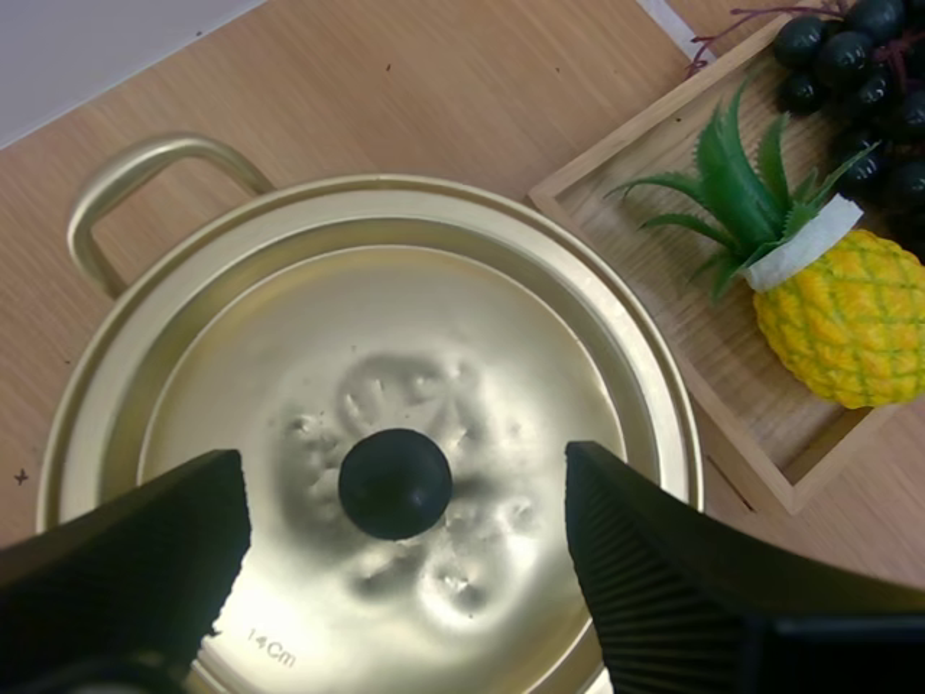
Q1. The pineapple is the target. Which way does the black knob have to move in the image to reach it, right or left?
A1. right

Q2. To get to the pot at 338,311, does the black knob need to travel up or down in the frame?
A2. up

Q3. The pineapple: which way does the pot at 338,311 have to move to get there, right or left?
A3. right

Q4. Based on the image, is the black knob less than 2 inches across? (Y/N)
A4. Y

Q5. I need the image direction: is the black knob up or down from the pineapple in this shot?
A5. down

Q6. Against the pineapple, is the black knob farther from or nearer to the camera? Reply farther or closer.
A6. closer

